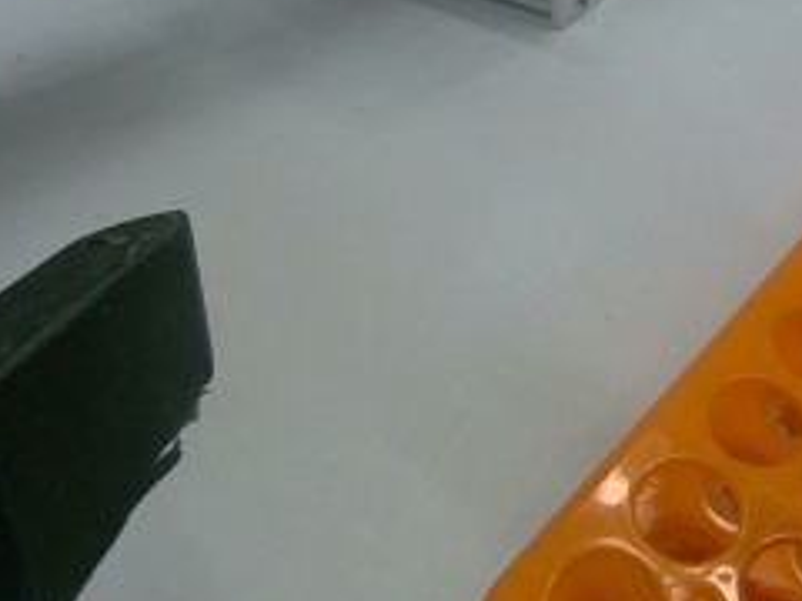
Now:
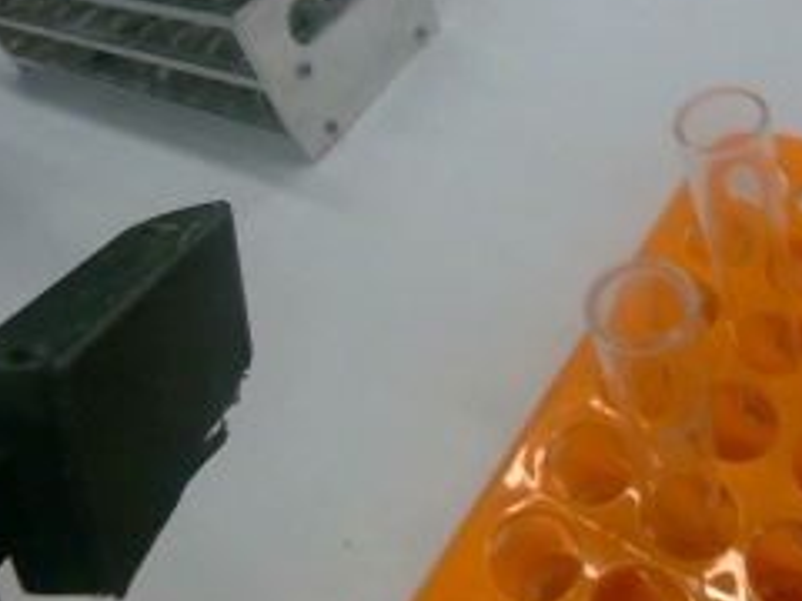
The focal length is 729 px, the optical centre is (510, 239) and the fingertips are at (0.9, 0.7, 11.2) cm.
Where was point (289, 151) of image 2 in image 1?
[537, 18]
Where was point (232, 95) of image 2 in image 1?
out of view
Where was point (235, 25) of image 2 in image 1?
out of view
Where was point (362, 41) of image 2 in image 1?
out of view
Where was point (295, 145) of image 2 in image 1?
[550, 8]
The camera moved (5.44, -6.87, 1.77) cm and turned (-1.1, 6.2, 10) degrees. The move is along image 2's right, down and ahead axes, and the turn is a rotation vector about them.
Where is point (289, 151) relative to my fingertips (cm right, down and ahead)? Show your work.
Match in image 1: (537, 18)
Lens distortion: small
Without the rotation = (537, 18) rotated by (1.1, -6.2, -10) degrees = (418, 7)
Parallax in y = 7 - 151 = -144 px
Pixels from centre = 7 - 239 = -232 px
Depth = (focal length * move down - pixels from centre * move ahead) / parallax = (729 * (-6.87) - (-232) * 1.77) / (-144) = (-5008.23 - (-410.64)) / (-144) = -4597.59 / (-144) = 31.9 cm
Right of the camera = (x - centre x) * depth / focal length = (289 - 510) * 31.9 / 729 = -9.7 cm
Down from the camera = (y - centre y) * depth / focal length = (151 - 239) * 31.9 / 729 = -3.9 cm
Offset = (right, down, depth) - fingertips = (-9.7, -3.9, 31.9) - (0.9, 0.7, 11.2) = (-10.6, -4.6, 20.7) cm
Between the fingers? no
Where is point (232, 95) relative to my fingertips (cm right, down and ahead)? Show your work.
Match in image 1: out of view, so can't triangulate
Depth by eye ≈ 32.0 cm
Right of the camera = (x - centre x) * depth / focal length = (232 - 510) * 32.0 / 729 = -12.2 cm
Down from the camera = (y - centre y) * depth / focal length = (95 - 239) * 32.0 / 729 = -6.3 cm
Offset = (right, down, depth) - fingertips = (-12.2, -6.3, 32.0) - (0.9, 0.7, 11.2) = (-13.1, -7.0, 20.8) cm
Between the fingers? no
